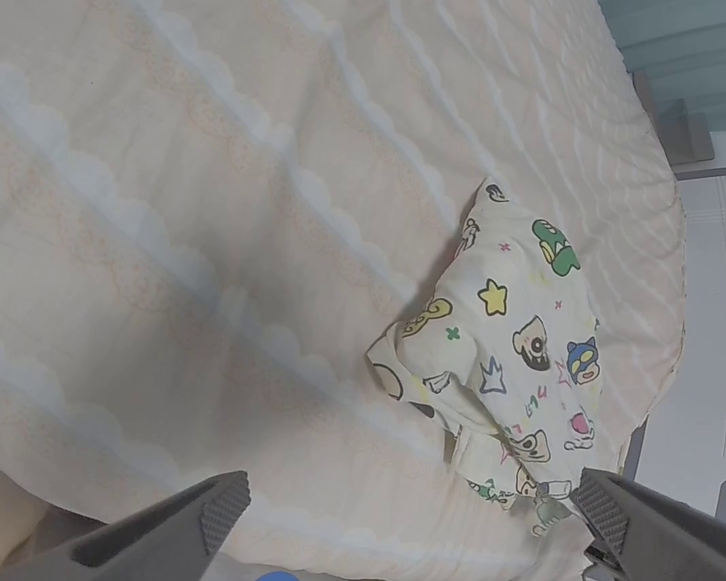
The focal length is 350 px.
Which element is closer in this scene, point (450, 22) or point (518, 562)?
point (450, 22)

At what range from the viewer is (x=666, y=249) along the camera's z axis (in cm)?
59.8

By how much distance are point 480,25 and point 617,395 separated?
0.618 meters

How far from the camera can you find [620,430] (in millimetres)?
536

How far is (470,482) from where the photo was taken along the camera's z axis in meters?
0.229

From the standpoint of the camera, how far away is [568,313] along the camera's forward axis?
0.802ft

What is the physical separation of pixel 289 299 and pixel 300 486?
0.102 m

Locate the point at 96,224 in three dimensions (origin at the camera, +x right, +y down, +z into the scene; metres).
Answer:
(-0.107, -0.027, 0.124)

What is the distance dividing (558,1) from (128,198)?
772 mm

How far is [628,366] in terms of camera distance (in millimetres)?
522

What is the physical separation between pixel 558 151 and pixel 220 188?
0.414 m

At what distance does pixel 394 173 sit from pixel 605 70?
2.811 feet

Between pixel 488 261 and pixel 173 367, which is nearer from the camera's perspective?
pixel 173 367

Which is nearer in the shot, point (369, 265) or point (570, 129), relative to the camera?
point (369, 265)

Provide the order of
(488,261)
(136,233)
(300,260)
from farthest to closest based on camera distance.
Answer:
(488,261), (300,260), (136,233)

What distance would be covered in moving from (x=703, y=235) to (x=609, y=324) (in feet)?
2.851

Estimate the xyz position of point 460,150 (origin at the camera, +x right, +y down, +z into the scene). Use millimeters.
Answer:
(76, -114, 267)

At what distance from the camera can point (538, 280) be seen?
0.728ft

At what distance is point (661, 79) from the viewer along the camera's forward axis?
1.080 meters

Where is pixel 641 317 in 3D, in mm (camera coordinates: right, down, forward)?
(511, 46, 526)

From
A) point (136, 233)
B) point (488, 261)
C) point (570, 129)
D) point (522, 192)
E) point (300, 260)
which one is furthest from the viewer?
point (570, 129)

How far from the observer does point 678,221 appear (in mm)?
664

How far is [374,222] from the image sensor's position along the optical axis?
0.701 ft
